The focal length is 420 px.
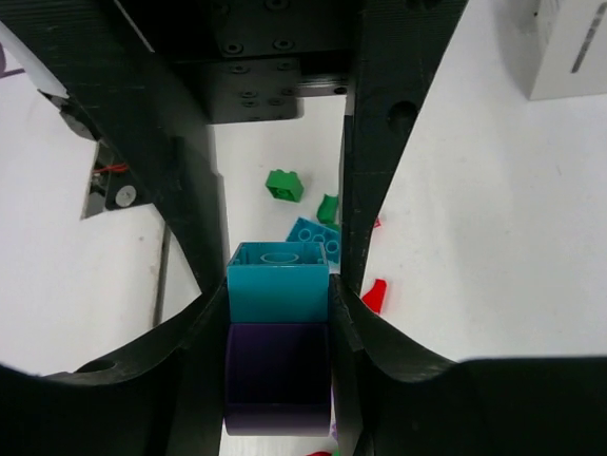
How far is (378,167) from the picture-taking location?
0.392 ft

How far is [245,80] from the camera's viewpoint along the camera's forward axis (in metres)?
0.139

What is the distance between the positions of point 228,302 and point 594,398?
4.18 inches

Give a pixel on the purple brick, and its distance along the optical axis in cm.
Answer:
[276,382], 12.9 cm

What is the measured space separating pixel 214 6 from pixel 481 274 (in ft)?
1.158

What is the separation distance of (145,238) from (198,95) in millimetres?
395

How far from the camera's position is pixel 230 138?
0.536 m

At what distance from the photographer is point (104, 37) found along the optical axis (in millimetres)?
88

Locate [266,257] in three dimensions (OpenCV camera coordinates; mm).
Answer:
(-14, 11, 157)

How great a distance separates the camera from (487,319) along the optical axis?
368 millimetres

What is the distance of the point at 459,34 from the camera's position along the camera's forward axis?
1.652ft

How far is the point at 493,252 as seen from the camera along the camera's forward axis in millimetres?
390

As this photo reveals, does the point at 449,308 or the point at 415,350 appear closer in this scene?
the point at 415,350

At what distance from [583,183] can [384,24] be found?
1.288 feet

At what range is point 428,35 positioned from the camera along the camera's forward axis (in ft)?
0.299

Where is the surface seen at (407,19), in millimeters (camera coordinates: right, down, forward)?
(22, -44, 88)

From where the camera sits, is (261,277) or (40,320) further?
(40,320)
